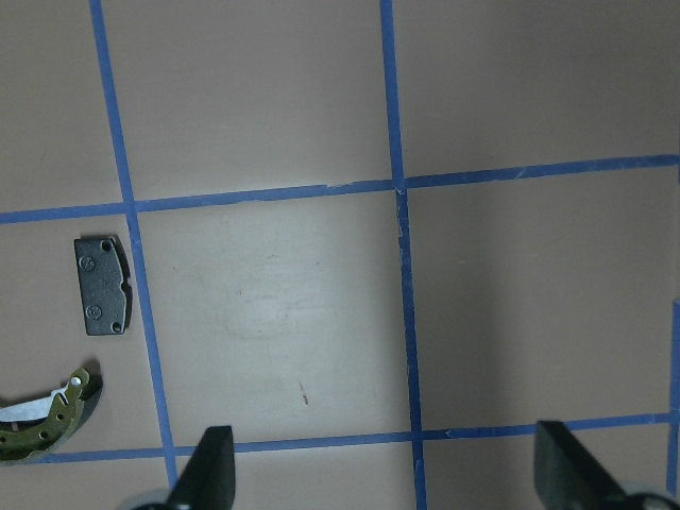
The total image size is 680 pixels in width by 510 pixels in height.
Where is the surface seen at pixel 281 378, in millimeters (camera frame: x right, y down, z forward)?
(-58, 114, 463)

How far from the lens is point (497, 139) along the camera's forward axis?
0.418m

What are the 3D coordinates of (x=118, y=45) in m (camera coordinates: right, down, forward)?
(-0.188, -0.178, 0.413)

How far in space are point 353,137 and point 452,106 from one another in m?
0.087

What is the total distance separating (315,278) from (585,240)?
0.241m

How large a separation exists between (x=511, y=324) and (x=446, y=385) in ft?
0.268

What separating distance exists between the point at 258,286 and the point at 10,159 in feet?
0.804

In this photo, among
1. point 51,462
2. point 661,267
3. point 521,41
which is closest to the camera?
point 521,41

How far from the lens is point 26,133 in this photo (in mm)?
428

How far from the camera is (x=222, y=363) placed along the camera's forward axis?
1.517 ft

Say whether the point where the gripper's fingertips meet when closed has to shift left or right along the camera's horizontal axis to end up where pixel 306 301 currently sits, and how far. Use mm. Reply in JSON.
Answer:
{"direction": "left", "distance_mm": 45}

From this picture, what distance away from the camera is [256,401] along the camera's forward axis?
468 millimetres

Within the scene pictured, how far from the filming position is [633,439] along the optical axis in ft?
1.522

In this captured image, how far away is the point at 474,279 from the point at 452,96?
0.160 metres

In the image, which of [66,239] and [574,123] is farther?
[66,239]

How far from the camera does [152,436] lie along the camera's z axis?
47.8 cm

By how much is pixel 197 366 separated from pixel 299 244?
0.498 ft

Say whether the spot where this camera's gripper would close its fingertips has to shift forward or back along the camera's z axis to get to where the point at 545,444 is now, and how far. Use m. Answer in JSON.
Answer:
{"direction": "back", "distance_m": 0.023}

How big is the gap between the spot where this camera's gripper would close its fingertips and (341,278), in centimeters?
28.6

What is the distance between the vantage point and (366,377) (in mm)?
461

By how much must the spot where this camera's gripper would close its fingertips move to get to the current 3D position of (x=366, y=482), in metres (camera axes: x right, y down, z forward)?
(0.010, 0.163, 0.320)

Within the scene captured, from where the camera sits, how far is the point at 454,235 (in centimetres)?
43.4

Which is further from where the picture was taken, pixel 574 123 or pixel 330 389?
pixel 330 389

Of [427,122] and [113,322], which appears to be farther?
[113,322]

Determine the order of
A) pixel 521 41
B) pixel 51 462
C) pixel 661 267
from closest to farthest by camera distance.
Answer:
pixel 521 41 < pixel 661 267 < pixel 51 462

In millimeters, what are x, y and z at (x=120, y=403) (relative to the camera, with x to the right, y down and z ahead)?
(-213, 140, 472)

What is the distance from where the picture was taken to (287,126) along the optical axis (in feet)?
1.381
